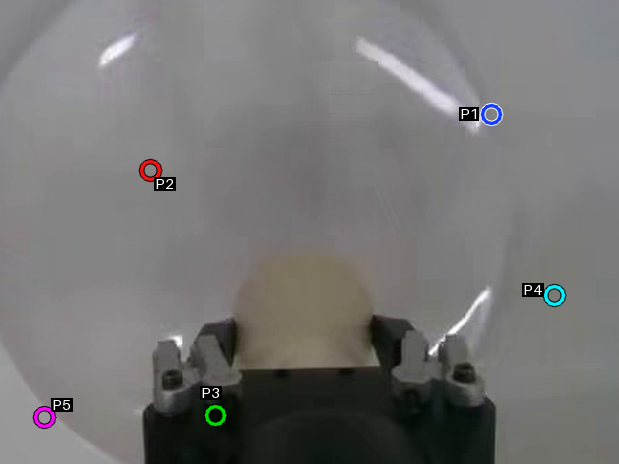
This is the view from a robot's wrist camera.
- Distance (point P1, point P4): 13.4 cm
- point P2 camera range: 27.6 cm
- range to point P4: 31.9 cm
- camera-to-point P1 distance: 31.7 cm
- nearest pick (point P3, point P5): point P3
